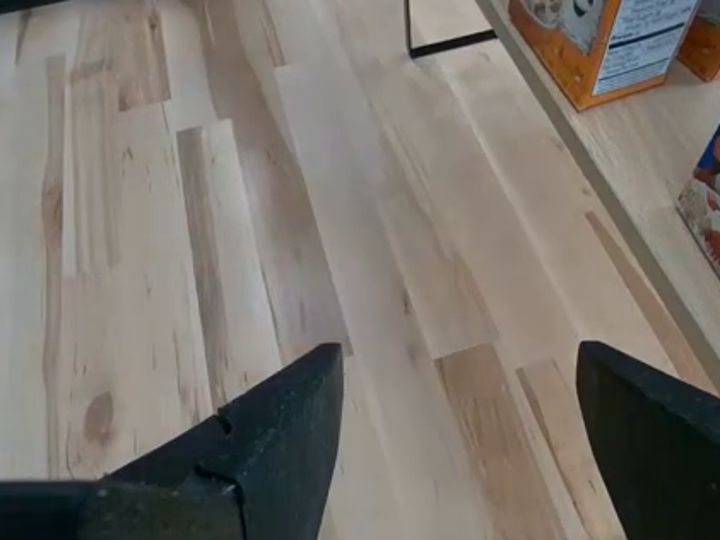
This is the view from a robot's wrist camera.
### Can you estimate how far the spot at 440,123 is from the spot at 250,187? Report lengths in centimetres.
15.4 cm

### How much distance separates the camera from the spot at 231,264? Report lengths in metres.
0.387 m

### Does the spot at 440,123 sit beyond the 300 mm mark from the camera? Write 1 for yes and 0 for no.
1

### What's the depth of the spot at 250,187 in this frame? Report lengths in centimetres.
42.1 cm

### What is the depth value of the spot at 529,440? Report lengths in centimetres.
30.2 cm

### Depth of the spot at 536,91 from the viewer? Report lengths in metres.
0.247 m

